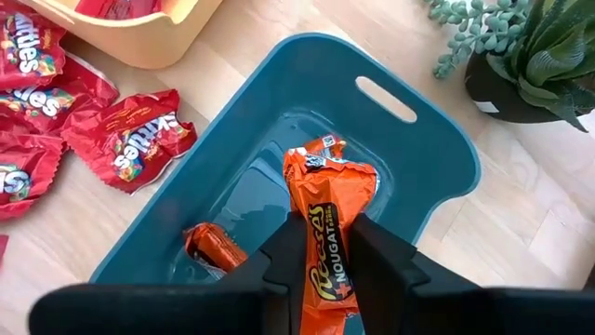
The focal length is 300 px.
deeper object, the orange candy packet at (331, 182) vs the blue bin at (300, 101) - the blue bin
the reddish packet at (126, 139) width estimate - 0.066 m
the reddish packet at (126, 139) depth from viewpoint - 0.207 m
